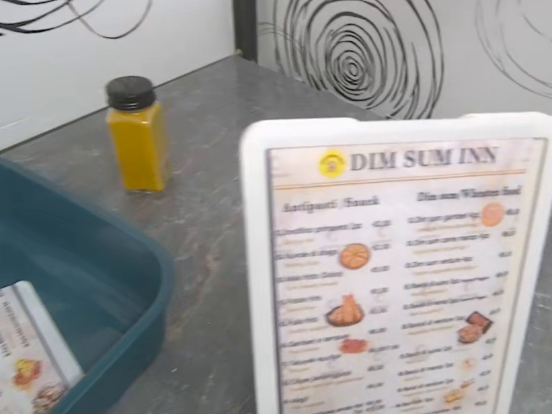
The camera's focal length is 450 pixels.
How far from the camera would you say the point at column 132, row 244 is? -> Roughly 36.2 centimetres.
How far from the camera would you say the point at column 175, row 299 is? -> Roughly 40.6 centimetres.
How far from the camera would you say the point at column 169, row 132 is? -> Roughly 60.0 centimetres.
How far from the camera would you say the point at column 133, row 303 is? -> Roughly 38.7 centimetres.
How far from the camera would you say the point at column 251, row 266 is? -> Roughly 22.7 centimetres.
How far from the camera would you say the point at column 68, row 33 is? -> Roughly 61.0 centimetres.
